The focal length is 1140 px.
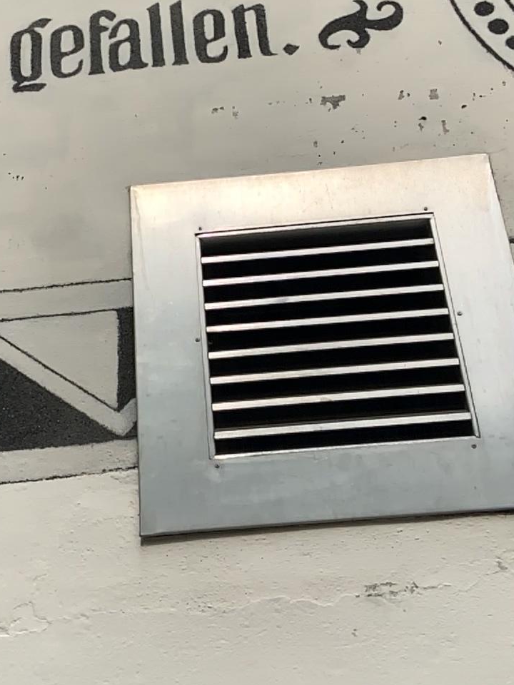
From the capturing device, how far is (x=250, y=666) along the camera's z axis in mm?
1442

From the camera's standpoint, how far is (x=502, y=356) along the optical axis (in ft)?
5.26

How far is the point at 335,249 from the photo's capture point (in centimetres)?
173

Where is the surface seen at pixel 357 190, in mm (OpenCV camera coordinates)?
(153, -232, 1739)

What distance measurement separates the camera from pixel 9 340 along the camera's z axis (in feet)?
5.43

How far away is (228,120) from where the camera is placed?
182 cm

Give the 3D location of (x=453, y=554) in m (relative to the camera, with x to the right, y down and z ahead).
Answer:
(0.25, 0.27, 1.50)

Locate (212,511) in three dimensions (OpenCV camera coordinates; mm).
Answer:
(-58, 218, 1511)

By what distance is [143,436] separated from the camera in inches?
61.6

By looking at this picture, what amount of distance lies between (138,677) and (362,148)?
2.82ft

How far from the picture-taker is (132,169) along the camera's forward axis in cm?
178

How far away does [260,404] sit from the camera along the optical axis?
1642mm

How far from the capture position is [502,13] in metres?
1.90
